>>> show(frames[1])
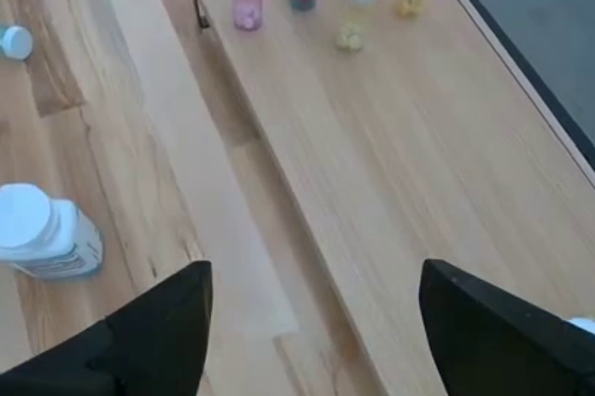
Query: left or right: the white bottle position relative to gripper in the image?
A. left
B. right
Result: A
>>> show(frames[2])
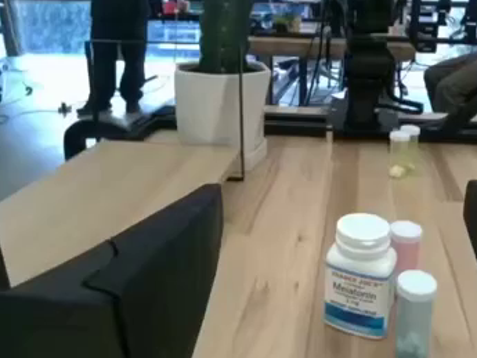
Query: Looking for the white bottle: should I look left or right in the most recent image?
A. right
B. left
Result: A
